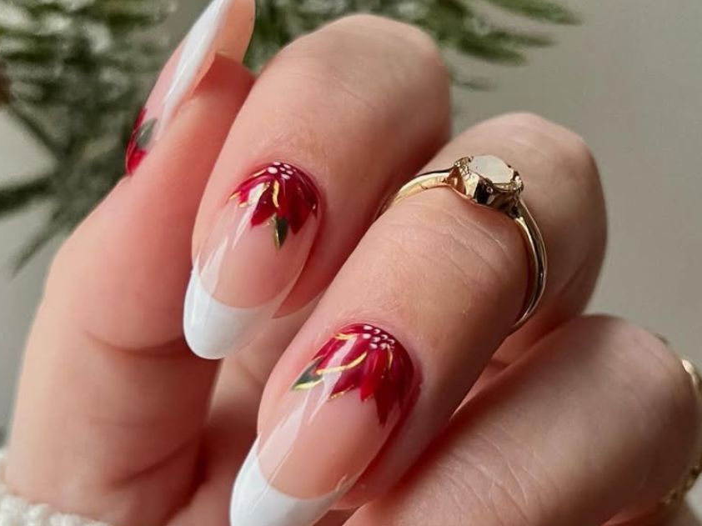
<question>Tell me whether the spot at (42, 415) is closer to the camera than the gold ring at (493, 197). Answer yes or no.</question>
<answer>No</answer>
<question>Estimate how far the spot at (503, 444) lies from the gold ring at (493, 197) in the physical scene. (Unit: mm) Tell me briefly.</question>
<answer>About 20 mm, straight-line.</answer>
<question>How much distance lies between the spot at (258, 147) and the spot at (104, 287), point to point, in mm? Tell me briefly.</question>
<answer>Looks like 24 mm.</answer>
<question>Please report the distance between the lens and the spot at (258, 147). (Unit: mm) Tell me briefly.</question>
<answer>Roughly 107 mm from the viewpoint.</answer>
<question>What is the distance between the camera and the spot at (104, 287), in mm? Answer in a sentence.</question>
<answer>The spot at (104, 287) sits about 123 mm away.</answer>
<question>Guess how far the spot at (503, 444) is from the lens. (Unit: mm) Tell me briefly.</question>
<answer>Close to 106 mm.</answer>
